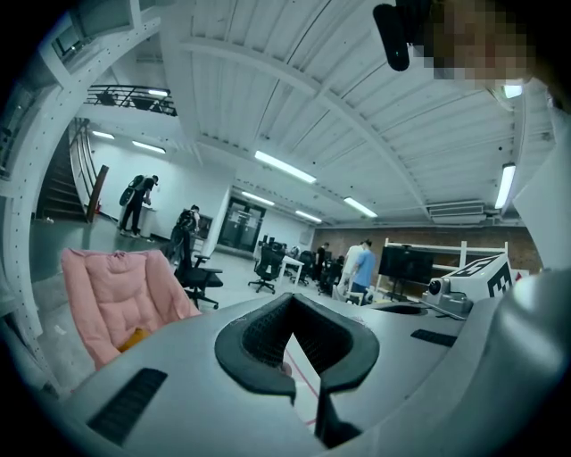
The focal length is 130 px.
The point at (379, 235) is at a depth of 394 cm.
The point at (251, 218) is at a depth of 512 cm.
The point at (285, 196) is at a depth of 497 cm.
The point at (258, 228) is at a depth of 517 cm.
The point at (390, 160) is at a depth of 161 cm.
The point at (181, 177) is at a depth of 302 cm.
